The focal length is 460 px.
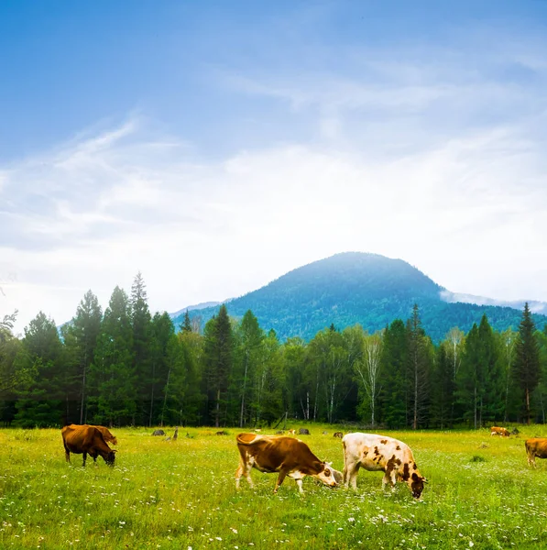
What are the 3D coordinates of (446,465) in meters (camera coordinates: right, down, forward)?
(9.19, 10.09, 24.19)

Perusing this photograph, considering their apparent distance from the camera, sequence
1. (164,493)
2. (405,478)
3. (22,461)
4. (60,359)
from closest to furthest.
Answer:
1. (164,493)
2. (405,478)
3. (22,461)
4. (60,359)

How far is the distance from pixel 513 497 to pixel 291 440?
25.1 ft

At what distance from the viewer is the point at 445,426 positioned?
73062mm

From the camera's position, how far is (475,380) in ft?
229

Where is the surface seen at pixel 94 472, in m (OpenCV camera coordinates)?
(-6.39, 7.07, 16.31)

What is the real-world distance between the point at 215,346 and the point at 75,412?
20345 millimetres

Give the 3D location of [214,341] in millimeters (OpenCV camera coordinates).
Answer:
(-8717, 9875, 67750)

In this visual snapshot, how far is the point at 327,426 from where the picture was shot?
73250mm

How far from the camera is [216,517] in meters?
10.9

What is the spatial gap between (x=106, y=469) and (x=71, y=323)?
4774 cm

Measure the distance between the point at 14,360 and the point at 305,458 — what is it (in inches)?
1862

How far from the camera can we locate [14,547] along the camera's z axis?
8000mm

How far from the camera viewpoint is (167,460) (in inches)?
867

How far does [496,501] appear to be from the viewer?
14.1 meters

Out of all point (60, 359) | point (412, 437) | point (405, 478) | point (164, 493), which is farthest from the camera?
point (60, 359)

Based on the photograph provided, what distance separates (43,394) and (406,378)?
50.6m

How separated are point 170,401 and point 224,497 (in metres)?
51.2

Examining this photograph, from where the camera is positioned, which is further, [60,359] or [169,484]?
[60,359]

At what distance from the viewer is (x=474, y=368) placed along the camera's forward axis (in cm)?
7031

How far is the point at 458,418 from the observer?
237 ft

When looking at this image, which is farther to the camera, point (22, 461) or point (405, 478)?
point (22, 461)
